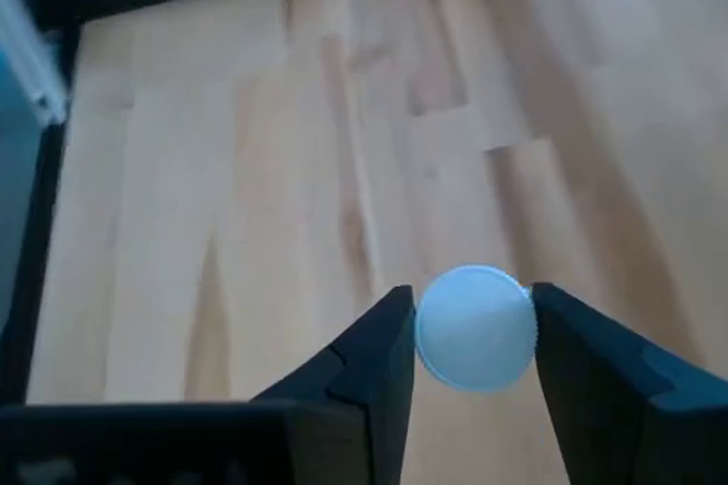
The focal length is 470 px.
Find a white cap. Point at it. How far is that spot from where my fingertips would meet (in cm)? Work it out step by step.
Where the fingertips would meet: at (479, 304), depth ≈ 10.9 cm
White cap: at (474, 322), depth ≈ 10.1 cm
Forward = object depth - fingertip depth = 10.1 - 10.9 = -0.8 cm
Right of the fingertips ≈ -0.2 cm
Down from the fingertips ≈ 0.3 cm
Distance = √(forward² + right² + down²) = √((-0.8)² + (-0.2)² + 0.3²) = 0.9 cm
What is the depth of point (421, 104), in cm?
34.3
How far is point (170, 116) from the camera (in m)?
0.365
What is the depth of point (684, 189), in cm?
29.6
